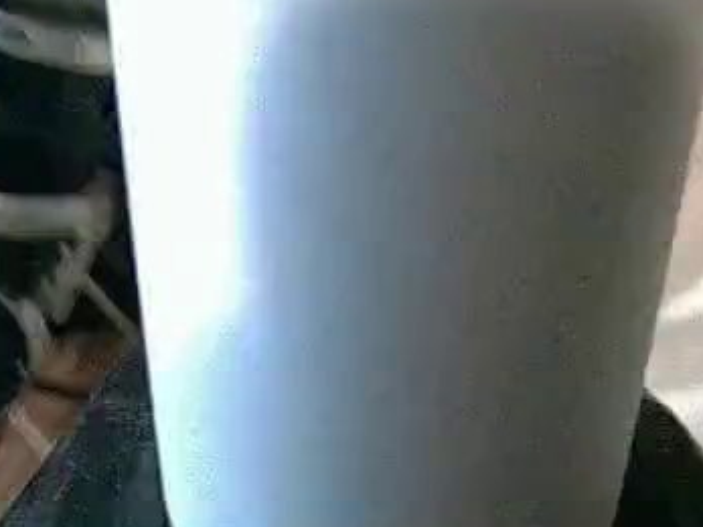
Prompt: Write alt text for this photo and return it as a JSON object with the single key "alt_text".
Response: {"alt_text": "Blurry close-up of a smooth, pale, tapered surface with a bright glare down its left side, with dark areas and light-coloured bars in the background."}

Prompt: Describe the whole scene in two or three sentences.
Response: A smooth, plain white or grey object that narrows toward the bottom fills most of the view, brightly lit on its left and shaded on its right. Behind it on the left are pale tube-like bars against a dark background, with a brownish area and dark grey material below. The right edge shows a light, blurry area above something black.

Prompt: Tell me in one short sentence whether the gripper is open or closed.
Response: I can't tell, because no gripper fingers are clearly visible in this photo.

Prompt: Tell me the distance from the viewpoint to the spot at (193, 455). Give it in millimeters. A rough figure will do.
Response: 62

